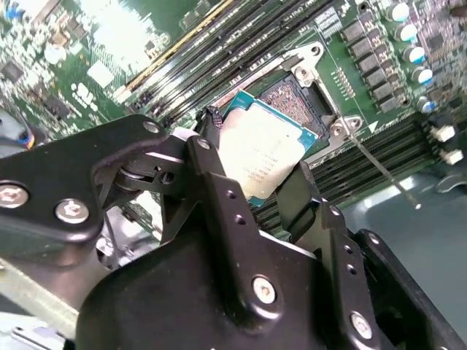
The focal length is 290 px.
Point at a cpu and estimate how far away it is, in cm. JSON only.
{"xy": [266, 156], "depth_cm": 15.0}
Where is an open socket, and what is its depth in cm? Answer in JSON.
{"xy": [299, 102], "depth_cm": 18.5}
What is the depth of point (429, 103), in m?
0.18
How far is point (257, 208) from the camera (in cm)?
23.1
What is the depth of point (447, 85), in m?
0.18
